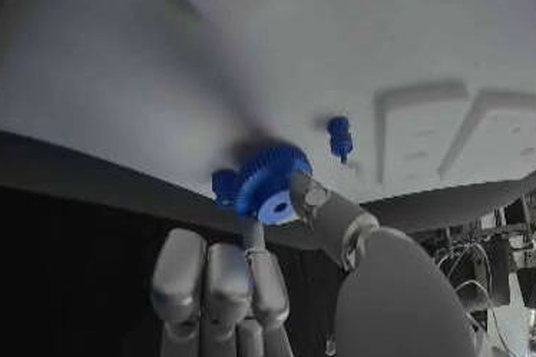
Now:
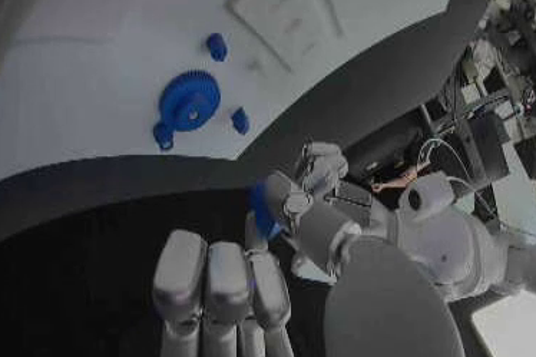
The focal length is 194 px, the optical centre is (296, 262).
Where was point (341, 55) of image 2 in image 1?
[426, 185]
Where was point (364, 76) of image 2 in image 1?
[427, 201]
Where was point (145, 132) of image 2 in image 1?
[202, 174]
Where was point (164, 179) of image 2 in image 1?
[197, 214]
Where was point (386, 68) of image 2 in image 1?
[448, 200]
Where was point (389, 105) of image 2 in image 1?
[428, 222]
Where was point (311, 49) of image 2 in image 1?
[409, 175]
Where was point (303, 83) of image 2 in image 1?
[379, 193]
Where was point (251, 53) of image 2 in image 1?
[360, 154]
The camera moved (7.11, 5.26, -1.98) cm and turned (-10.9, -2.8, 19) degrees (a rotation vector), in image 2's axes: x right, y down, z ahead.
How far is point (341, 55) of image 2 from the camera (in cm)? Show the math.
In image 1: (426, 185)
Lens distortion: too large to triangulate
Depth by eye ≈ 19.1 cm
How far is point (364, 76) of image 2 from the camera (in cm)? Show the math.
In image 1: (427, 201)
Lens distortion: too large to triangulate
Depth by eye ≈ 26.1 cm
